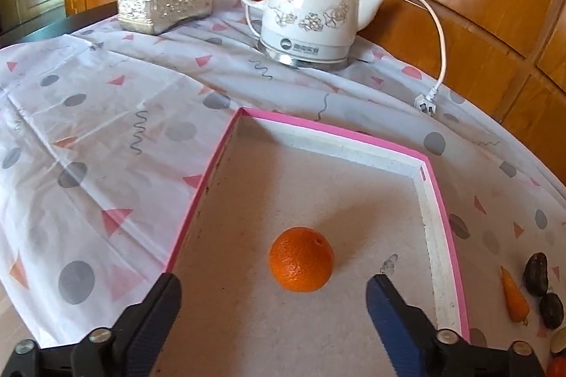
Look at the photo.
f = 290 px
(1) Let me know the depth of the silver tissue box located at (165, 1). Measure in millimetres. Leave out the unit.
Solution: 398
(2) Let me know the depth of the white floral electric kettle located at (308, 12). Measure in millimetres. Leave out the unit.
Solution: 333
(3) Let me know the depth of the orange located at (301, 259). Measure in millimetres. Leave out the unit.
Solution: 154
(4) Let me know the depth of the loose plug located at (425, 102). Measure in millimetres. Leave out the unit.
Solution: 356
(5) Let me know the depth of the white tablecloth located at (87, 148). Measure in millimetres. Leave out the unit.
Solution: 231
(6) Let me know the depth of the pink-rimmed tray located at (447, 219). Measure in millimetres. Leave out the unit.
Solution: 201
